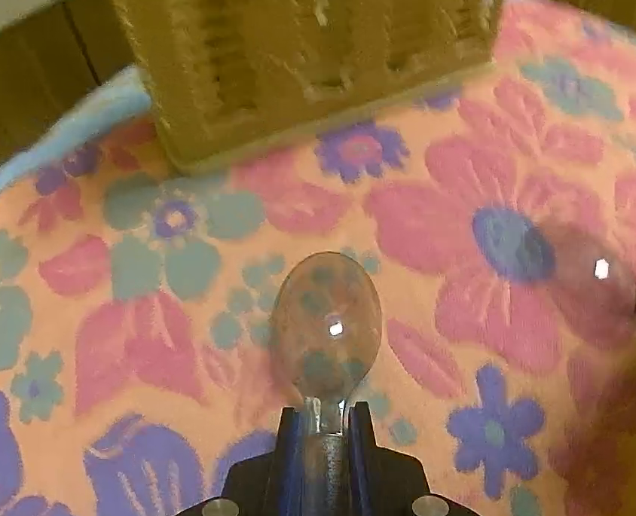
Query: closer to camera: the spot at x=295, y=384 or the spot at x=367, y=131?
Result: The spot at x=295, y=384
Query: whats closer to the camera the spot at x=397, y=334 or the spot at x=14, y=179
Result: The spot at x=397, y=334
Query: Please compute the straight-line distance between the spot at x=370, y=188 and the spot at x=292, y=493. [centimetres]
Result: 12.9 centimeters
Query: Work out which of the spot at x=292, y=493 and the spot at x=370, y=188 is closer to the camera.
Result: The spot at x=292, y=493
